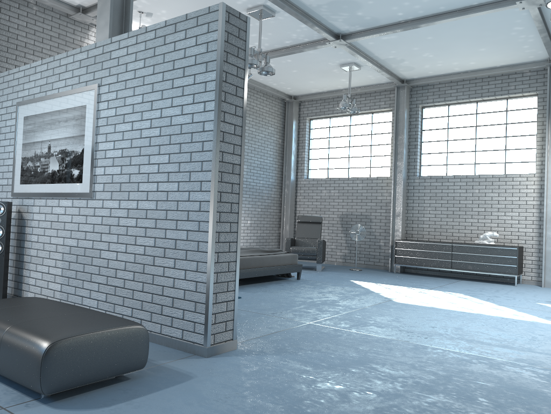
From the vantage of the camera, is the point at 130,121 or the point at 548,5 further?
the point at 548,5

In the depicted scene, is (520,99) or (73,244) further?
(520,99)

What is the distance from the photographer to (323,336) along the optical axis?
409 centimetres

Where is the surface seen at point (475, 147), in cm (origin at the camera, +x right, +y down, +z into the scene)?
(398, -117, 947)

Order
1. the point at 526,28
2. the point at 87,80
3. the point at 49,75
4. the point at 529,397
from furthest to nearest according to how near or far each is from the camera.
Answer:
the point at 526,28 → the point at 49,75 → the point at 87,80 → the point at 529,397

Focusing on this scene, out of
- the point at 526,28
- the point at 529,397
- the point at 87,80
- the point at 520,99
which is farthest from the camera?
the point at 520,99

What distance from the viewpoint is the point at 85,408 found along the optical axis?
2369 millimetres

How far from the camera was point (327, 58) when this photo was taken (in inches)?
348

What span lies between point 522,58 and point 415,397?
25.2ft

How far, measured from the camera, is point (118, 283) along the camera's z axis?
395 centimetres

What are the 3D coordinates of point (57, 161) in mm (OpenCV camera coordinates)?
(-2088, -435, 4566)

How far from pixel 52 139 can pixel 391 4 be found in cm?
473

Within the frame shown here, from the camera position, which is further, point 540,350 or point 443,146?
point 443,146

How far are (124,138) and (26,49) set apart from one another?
3.88 metres

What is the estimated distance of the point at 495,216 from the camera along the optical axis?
9021mm

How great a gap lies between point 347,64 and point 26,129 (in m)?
6.01

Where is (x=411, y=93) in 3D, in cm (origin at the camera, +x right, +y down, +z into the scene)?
(289, -240, 1011)

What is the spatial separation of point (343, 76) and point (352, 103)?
0.90 m

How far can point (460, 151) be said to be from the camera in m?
9.66

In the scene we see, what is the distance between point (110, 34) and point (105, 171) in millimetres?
1235

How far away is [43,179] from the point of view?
15.4 ft

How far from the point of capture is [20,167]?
196 inches

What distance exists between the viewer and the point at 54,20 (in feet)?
23.1
